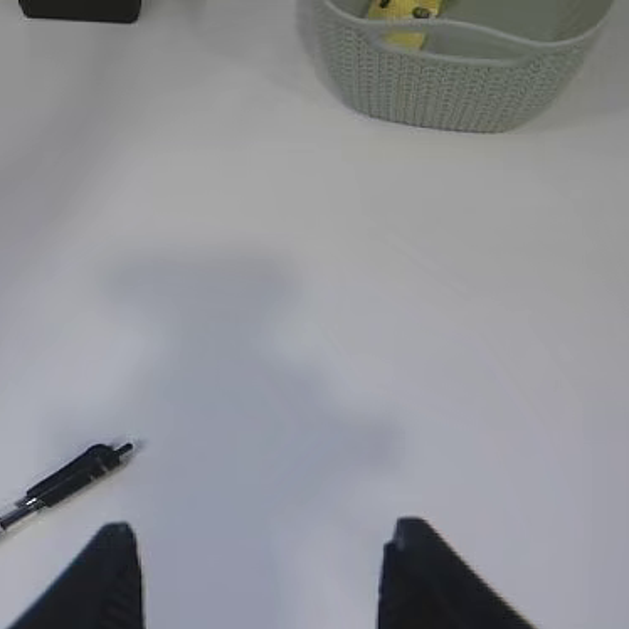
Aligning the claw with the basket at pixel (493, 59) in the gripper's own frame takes twelve centimetres to the right and four centimetres up.
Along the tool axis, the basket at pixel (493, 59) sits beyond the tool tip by thirty-two centimetres.
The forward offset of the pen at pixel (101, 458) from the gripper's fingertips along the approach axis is twenty-seven centimetres.
